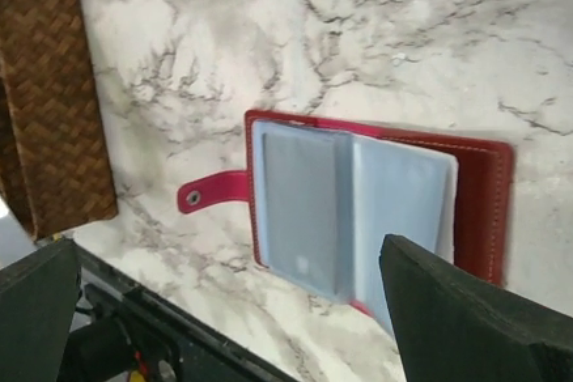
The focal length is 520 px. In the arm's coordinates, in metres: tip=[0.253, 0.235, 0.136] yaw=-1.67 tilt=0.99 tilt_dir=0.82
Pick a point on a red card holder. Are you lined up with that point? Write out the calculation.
Red card holder: pixel (486, 161)
Spot straight below the gripper: (425, 173)
Gap right in the picture ≈ 0.016 m
Gap up in the picture ≈ 0.006 m
Picture right, in the arm's axes = (cos(yaw), sin(yaw)) = (cos(-1.67), sin(-1.67)) = (-0.099, -0.995)
Picture up, in the arm's axes = (-sin(yaw), cos(yaw)) = (0.995, -0.099)
Move = gap right × picture right + gap up × picture up = 0.016 × (-0.099, -0.995) + 0.006 × (0.995, -0.099) = (0.004, -0.017) m
Goal = tip + move = (0.253, 0.235) + (0.004, -0.017) = (0.257, 0.218) m
Distance to move = √(0.004² + (-0.017)²) = 0.017 m
Lined up (within 0.02 m)? 0.017 < 0.02, so yes
